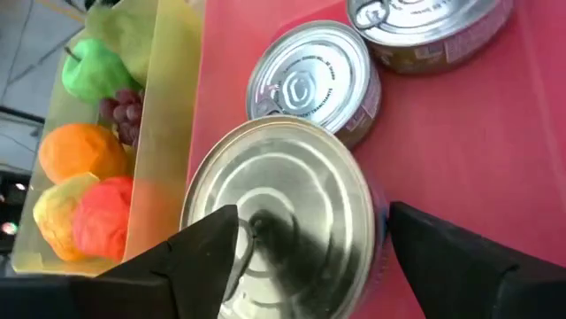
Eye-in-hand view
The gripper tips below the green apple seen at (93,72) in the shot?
Yes.
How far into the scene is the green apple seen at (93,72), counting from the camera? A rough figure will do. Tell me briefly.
Looks like 280mm.
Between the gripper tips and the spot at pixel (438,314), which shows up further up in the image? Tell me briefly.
In the image, the gripper tips appear further up.
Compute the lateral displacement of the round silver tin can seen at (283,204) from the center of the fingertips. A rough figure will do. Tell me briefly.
Something like 11mm to the left.
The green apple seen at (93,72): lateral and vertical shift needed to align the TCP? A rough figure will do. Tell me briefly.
I'd say 200mm to the left and 44mm up.
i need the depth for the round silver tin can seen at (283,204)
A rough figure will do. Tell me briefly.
About 112mm.
